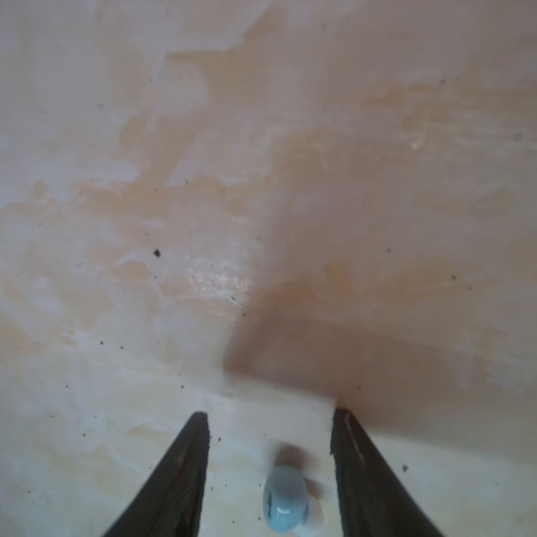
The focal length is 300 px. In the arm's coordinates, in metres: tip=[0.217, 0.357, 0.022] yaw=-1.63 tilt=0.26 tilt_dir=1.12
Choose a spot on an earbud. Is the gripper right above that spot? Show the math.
Earbud: at (285, 501)
Where the gripper would land: (275, 407)
Error right in the image ≈ 0.007 m
Error up in the image ≈ -0.027 m
Image right, in the arm's axes = (cos(yaw), sin(yaw)) = (cos(-1.63), sin(-1.63)) = (-0.059, -0.998)
Image up, in the arm's axes = (-sin(yaw), cos(yaw)) = (0.998, -0.059)
Move = error right · image right + error up · image up = 0.007 · (-0.059, -0.998) + (-0.027) · (0.998, -0.059) = (-0.027, -0.005) m
Goal = tip + move = (0.217, 0.357) + (-0.027, -0.005) = (0.190, 0.352) m
Length of the move = √((-0.027)² + (-0.005)²) = 0.027 m
Lined up (within 0.02 m)? 0.027 ≥ 0.02, so no
